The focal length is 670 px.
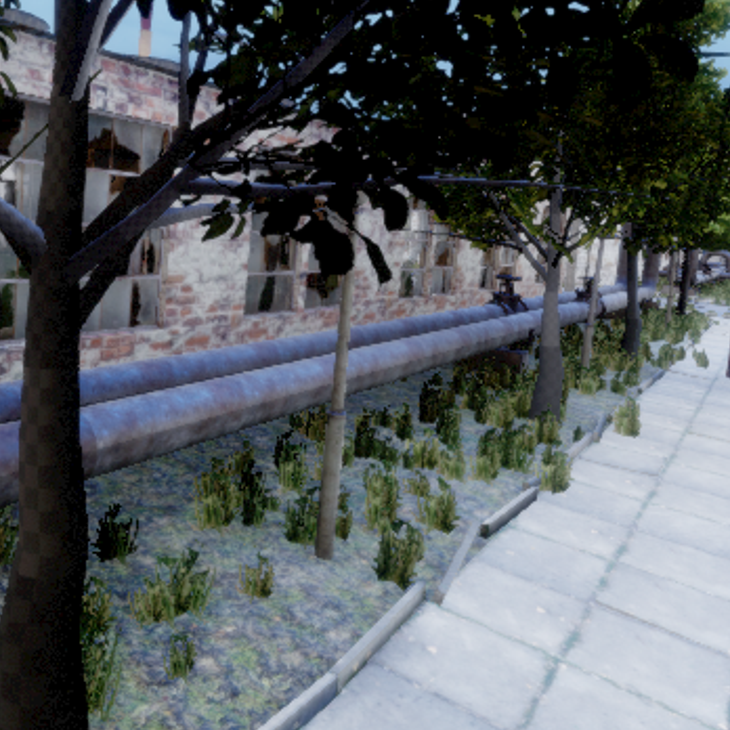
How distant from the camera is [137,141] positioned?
11102mm

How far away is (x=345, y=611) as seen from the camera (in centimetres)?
566

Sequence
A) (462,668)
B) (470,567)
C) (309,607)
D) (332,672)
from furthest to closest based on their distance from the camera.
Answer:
(470,567) > (309,607) > (462,668) > (332,672)

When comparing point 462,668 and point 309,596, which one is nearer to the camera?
point 462,668

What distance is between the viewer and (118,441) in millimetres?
5426

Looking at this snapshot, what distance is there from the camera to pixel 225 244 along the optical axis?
1111 centimetres

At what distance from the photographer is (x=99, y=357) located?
30.2ft

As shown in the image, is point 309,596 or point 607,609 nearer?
point 309,596

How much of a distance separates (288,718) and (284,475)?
3.67 metres

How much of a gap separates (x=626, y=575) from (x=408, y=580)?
2.18m

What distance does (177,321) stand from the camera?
10458 millimetres

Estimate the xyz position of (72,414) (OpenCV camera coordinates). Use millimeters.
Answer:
(-1378, 232, 3028)

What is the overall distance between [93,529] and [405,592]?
2825 millimetres

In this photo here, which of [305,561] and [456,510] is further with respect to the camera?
[456,510]

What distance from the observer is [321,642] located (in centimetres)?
522

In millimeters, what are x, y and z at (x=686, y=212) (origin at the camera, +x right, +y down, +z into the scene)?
(4558, -2302, 10533)

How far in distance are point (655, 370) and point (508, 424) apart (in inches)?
376

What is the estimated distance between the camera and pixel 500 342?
13900mm

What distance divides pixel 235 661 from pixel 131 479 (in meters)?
3.13

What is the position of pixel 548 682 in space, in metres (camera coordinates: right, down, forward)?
(1.17, 2.10, 5.29)

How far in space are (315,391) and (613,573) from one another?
335 cm

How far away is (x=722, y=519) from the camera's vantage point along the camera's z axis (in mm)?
8877

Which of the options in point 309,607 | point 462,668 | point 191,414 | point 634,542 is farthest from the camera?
point 634,542
